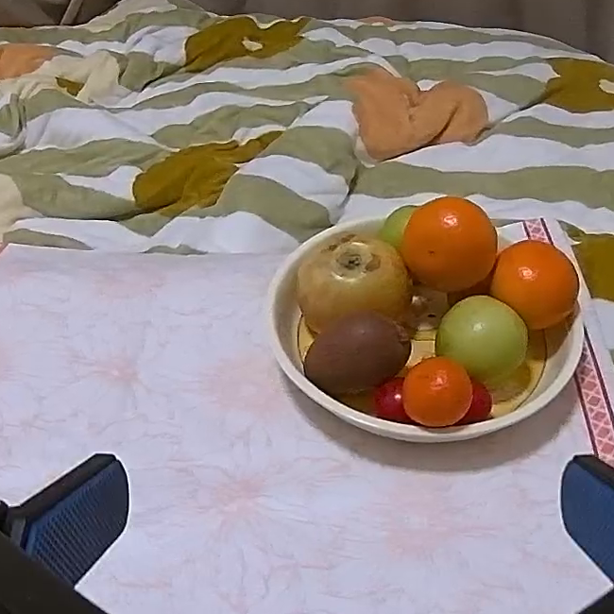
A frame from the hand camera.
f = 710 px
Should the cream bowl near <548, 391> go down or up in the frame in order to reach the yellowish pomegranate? up
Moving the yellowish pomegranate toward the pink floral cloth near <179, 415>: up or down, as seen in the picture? down
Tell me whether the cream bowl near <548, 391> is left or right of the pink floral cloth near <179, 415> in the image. right
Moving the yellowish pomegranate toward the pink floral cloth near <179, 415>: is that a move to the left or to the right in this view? left
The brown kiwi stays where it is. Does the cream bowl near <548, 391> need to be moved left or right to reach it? left
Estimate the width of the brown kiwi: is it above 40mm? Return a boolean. true
